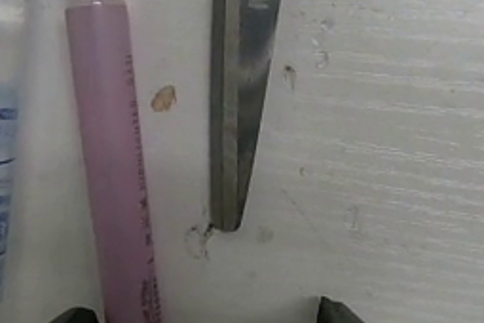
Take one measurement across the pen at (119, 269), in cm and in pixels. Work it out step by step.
True size: about 1.1 cm
Edges: (99, 272), (153, 265)
Size in pixels = sqrt((153 - 99)^2 + (272 - 265)^2) = 54 px
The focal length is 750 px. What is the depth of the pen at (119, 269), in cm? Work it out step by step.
Depth = focal length * true size / size in pixels = 750 * 1.1 / 54 = 15.3 cm
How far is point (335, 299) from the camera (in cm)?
14.8
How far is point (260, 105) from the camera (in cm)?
14.1
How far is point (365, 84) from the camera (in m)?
0.139
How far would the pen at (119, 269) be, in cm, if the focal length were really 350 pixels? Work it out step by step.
Depth = focal length * true size / size in pixels = 350 * 1.1 / 54 = 7.1 cm
